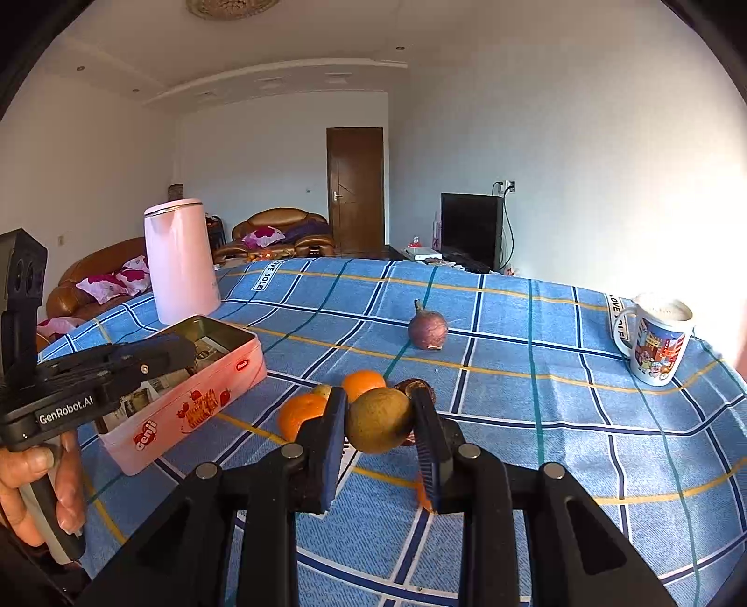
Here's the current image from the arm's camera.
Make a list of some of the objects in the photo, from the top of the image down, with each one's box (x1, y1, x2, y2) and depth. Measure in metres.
brown wooden door: [327, 127, 384, 253]; 3.937 m
black television: [440, 193, 503, 271]; 1.708 m
pink electric kettle: [144, 198, 221, 325]; 0.411 m
brown leather sofa: [213, 207, 335, 263]; 3.650 m
pink floral pillow: [242, 226, 285, 250]; 3.320 m
pink floral pillow: [123, 255, 149, 273]; 2.149 m
purple onion: [408, 300, 448, 350]; 0.326 m
pink rectangular tin box: [97, 316, 267, 475]; 0.164 m
dark brown round fruit: [394, 378, 436, 404]; 0.246 m

